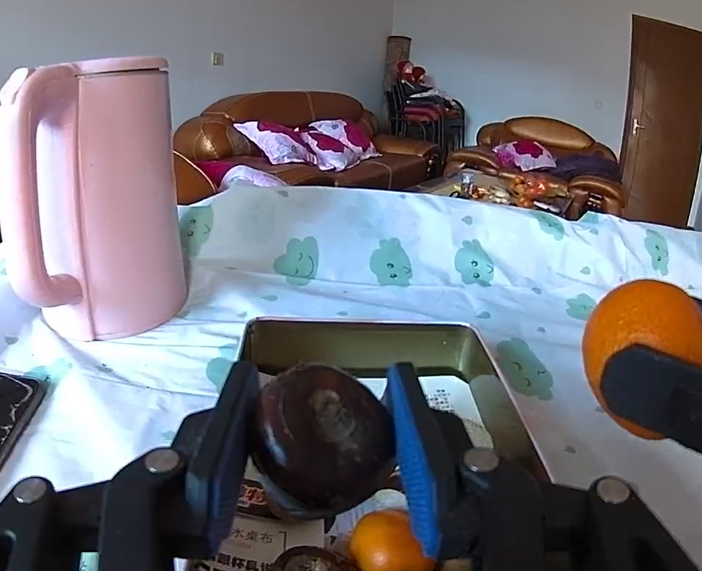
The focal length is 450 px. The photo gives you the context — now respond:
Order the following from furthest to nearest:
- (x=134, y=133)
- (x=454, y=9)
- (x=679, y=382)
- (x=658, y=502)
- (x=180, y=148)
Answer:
(x=454, y=9) → (x=180, y=148) → (x=134, y=133) → (x=658, y=502) → (x=679, y=382)

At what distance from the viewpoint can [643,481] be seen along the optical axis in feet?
0.70

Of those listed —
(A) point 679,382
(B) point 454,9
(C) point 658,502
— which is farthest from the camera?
(B) point 454,9

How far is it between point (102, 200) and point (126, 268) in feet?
0.19

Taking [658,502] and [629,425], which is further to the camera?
[658,502]

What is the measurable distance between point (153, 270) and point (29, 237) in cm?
12.1

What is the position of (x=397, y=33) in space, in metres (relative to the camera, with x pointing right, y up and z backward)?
(0.555, 2.758, -4.364)

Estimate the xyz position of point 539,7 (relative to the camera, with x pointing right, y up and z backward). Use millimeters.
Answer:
(1939, 2715, -3548)

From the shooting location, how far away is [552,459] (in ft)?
0.78

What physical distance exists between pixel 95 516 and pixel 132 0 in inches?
108.86

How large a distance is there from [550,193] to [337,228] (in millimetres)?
2177

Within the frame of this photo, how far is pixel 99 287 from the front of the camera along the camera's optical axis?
301 millimetres

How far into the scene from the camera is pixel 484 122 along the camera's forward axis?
4.23 m

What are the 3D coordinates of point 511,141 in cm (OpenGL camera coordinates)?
(147.0, 128.5, -373.4)

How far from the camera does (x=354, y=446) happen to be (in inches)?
3.85

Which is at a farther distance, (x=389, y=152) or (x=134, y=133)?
(x=389, y=152)

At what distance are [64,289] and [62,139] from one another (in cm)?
10.5

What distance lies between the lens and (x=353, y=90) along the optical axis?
4032 millimetres

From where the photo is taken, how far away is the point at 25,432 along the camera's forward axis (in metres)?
0.21

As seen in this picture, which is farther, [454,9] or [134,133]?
[454,9]

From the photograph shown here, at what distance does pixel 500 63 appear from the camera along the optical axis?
12.979ft

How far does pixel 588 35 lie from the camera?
11.213 feet

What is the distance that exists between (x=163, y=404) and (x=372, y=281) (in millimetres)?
252
